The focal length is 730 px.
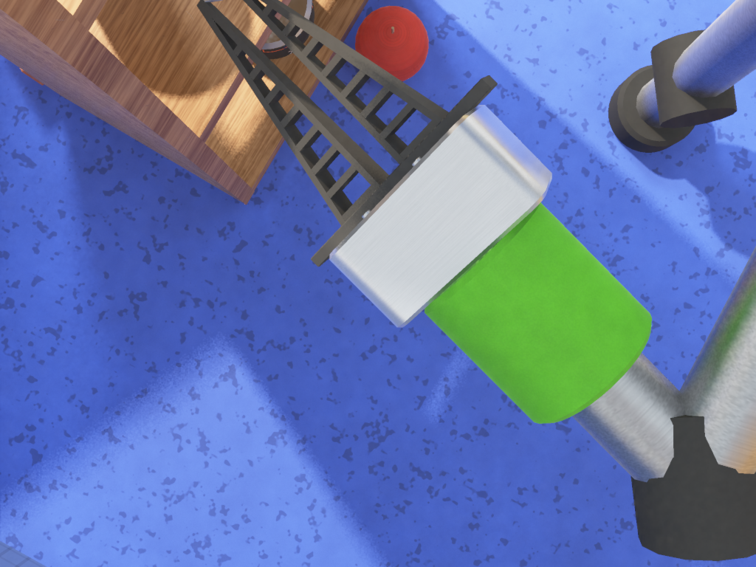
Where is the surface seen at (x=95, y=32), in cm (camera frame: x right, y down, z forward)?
(-18.8, -16.8, 48.9)

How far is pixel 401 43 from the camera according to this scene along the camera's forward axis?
25.52 inches

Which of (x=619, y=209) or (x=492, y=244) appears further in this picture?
(x=619, y=209)

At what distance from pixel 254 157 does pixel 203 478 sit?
30.8cm

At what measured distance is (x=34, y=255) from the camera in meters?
0.702

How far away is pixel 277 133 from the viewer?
0.691m

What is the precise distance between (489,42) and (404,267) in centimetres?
45.4

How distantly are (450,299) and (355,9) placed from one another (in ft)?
1.522

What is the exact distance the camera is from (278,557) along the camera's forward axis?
2.273ft

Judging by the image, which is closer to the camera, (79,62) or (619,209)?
(79,62)

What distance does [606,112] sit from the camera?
0.708m

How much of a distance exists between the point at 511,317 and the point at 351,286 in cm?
39.8

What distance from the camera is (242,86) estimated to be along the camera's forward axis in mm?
693

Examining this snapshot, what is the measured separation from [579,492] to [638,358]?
402mm

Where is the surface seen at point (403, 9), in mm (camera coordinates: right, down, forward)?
(23, -247, 659)

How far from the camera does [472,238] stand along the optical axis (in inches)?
12.40

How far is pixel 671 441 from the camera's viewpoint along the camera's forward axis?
12.93 inches

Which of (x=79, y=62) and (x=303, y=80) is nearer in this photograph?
(x=79, y=62)

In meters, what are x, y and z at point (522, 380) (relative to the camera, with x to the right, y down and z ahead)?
(0.064, 0.043, 0.324)

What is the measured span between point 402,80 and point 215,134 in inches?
7.21

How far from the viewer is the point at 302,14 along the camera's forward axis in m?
0.660
